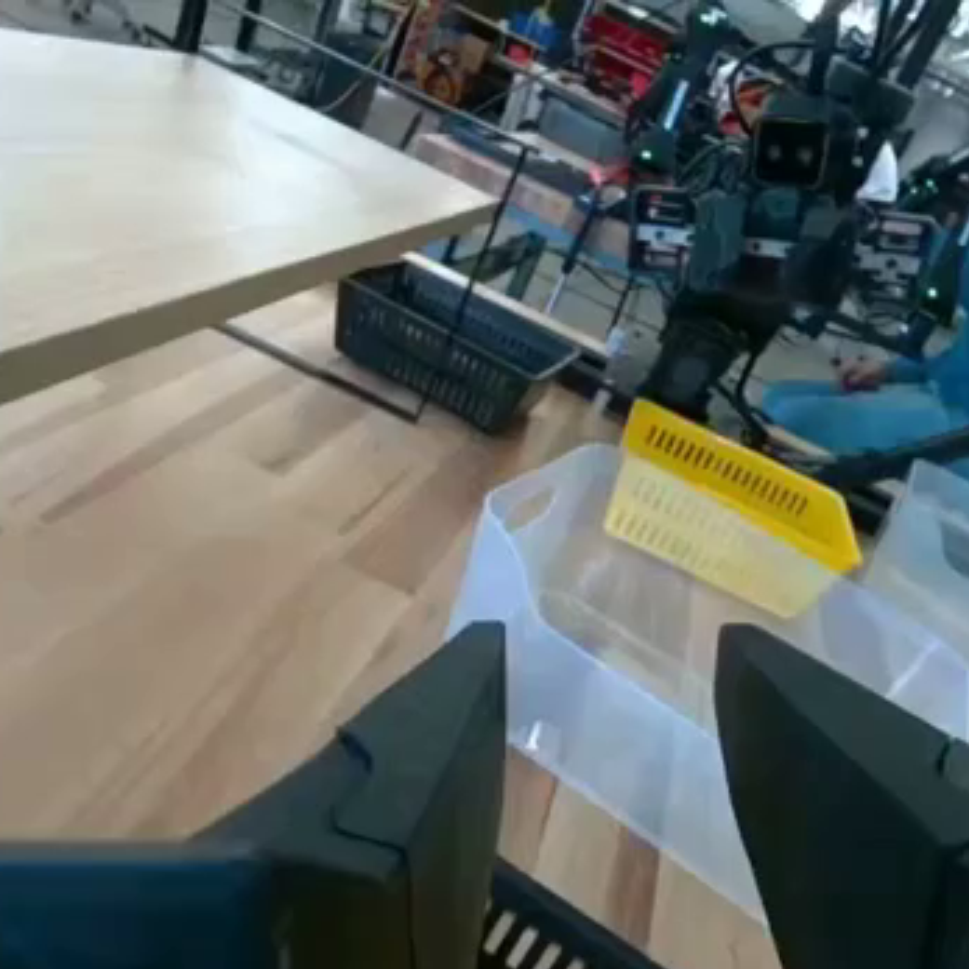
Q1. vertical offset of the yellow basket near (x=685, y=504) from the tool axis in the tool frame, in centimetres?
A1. 12.0 down

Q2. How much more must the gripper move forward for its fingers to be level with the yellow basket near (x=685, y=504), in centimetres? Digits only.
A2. 40.0

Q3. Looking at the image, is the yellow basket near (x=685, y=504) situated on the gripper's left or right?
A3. right

